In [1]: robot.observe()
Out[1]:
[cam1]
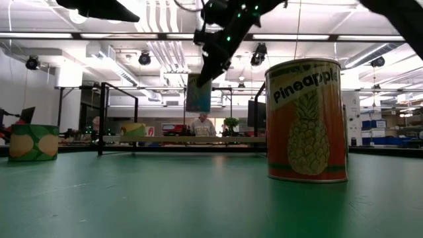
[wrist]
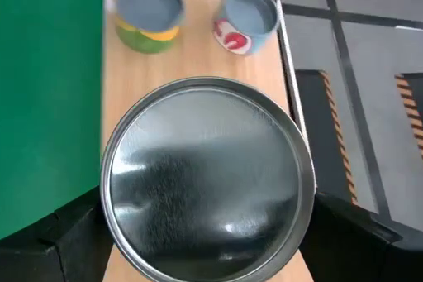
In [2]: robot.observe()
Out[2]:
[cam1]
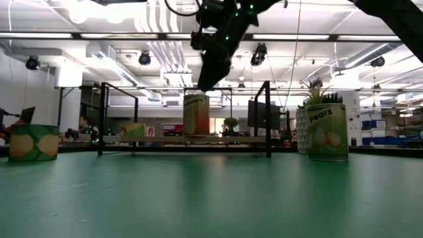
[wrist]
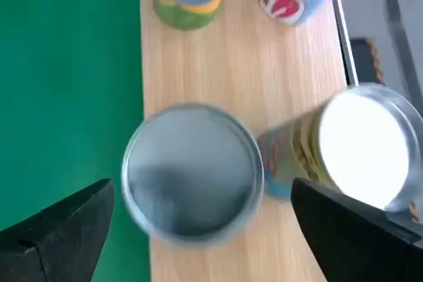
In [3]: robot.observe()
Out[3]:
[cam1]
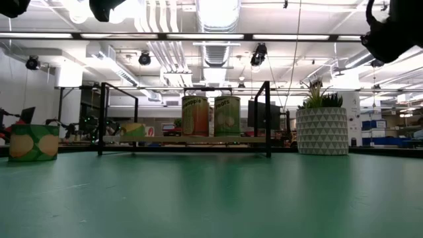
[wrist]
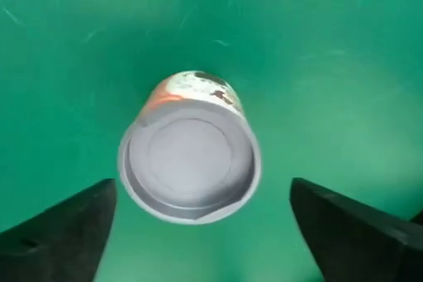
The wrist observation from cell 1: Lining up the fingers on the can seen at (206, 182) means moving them 0.3 cm left and 1.6 cm up.
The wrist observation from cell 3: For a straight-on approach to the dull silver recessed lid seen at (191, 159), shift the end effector 0.6 cm left and 0.4 cm up.
